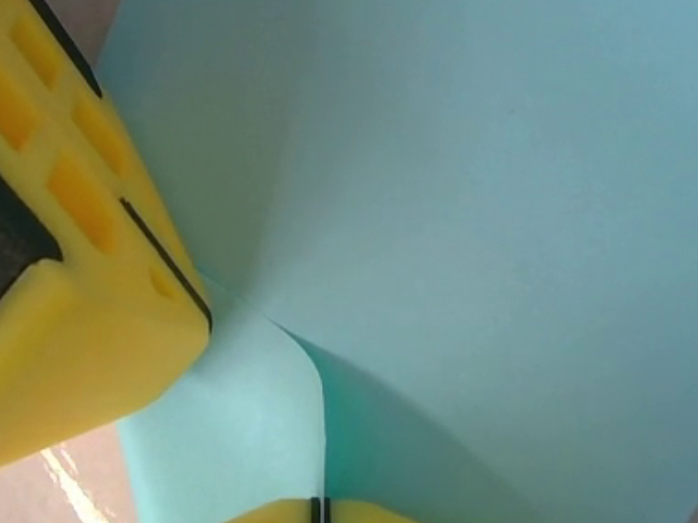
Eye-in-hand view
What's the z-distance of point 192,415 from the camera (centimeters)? approximately 10.2 centimeters
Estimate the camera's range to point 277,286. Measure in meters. approximately 0.096 meters
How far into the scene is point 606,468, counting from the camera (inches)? approximately 3.1 inches
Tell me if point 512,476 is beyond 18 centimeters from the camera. no
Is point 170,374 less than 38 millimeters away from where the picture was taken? no
